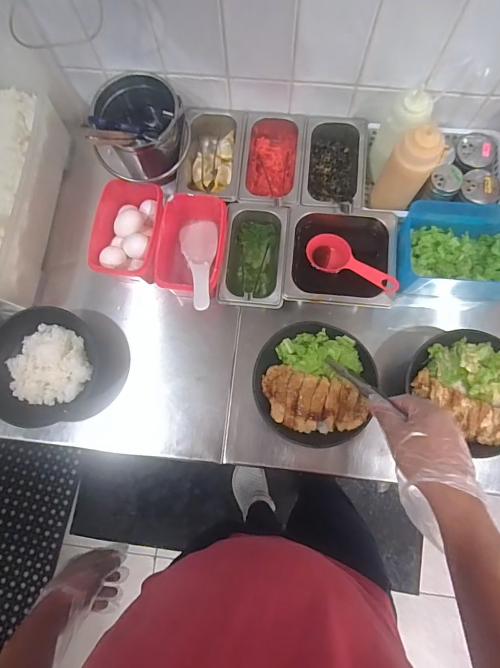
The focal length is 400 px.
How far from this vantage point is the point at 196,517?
1298mm

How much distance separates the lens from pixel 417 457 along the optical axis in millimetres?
416

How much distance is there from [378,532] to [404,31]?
1.331 m

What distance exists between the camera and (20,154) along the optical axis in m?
0.624

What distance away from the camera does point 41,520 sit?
1.369m

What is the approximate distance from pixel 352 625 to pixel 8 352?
1.974 ft

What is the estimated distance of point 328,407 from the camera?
1.940 feet

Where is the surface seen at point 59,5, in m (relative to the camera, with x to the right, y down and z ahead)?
(-0.260, -0.448, 0.545)

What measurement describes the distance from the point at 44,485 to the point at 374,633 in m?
1.363

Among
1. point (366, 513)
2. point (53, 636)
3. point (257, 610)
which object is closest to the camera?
point (257, 610)

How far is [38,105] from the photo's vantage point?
0.657 metres

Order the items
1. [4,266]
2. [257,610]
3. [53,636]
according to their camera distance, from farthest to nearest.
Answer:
[4,266] > [53,636] > [257,610]

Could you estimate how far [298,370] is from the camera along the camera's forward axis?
0.601m

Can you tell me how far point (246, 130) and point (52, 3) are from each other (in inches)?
12.43

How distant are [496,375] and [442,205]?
29.6 cm

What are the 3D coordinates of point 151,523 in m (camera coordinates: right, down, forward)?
(-0.335, 0.643, 1.356)

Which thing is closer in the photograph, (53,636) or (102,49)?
(53,636)

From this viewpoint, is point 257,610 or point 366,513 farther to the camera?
point 366,513

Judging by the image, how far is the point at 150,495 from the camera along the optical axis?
138.0 centimetres

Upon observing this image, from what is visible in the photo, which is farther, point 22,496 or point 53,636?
point 22,496

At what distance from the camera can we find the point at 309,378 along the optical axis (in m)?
0.594

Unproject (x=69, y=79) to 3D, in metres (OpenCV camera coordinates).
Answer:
(-0.303, -0.427, 0.671)

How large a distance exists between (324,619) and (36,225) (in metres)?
0.683
